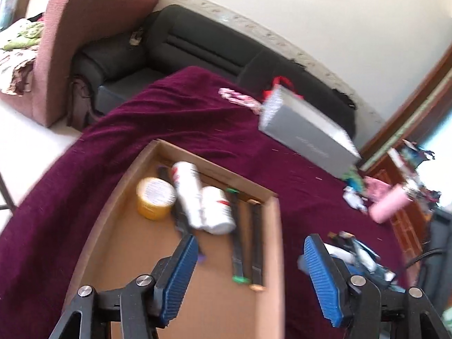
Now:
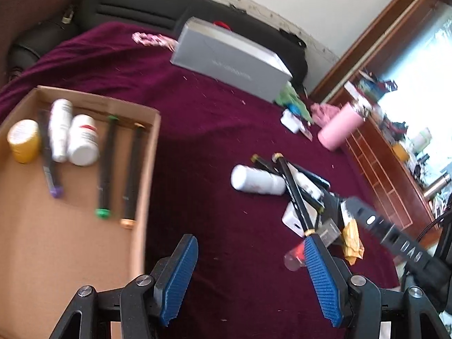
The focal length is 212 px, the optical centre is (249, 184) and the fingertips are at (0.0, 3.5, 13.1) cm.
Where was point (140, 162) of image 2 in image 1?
[261, 237]
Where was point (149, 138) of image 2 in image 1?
[266, 216]
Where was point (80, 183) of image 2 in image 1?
[215, 251]
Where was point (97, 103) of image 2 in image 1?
[221, 175]
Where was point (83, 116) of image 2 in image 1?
[214, 188]
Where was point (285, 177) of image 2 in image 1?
[355, 254]
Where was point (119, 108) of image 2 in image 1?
[242, 184]
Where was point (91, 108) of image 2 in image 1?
[214, 177]
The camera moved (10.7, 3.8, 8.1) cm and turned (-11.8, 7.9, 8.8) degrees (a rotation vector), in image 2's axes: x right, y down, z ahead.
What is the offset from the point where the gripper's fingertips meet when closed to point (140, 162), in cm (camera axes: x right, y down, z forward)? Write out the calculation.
In image 1: (261, 237)
Lens distortion: too large to triangulate
Estimated depth ≈ 21.7 cm
Right of the camera ≈ -12.3 cm
Down from the camera ≈ -2.5 cm
Offset = (right, down, depth) − fingertips = (-12.3, -2.5, 21.7) − (0.0, 3.5, 13.1) = (-12.3, -6.0, 8.6) cm
Between the fingers? no
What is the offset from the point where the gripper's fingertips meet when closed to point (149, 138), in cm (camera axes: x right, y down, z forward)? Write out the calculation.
In image 1: (266, 216)
Lens distortion: too large to triangulate
Estimated depth ≈ 24.2 cm
Right of the camera ≈ -12.6 cm
Down from the camera ≈ -5.8 cm
Offset = (right, down, depth) − fingertips = (-12.6, -5.8, 24.2) − (0.0, 3.5, 13.1) = (-12.6, -9.3, 11.1) cm
Between the fingers? no
